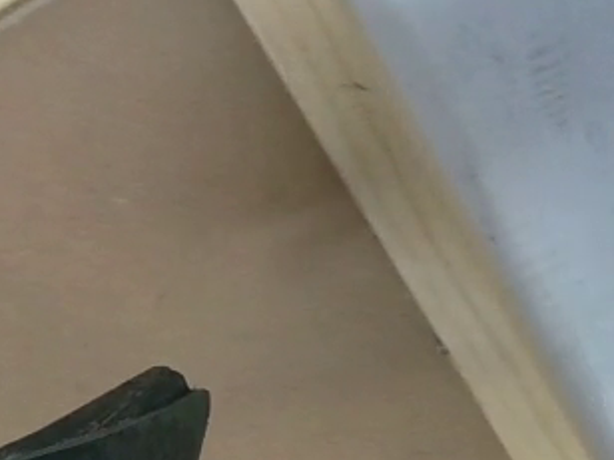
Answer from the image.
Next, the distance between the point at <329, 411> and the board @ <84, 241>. 6.8 cm.
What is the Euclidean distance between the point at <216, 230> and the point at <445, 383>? 6.3 cm.
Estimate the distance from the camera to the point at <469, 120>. 17.7 cm.
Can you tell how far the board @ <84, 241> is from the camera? 19.8 cm.
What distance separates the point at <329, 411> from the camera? 20.5 cm.
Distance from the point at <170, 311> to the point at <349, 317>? 4.1 cm.
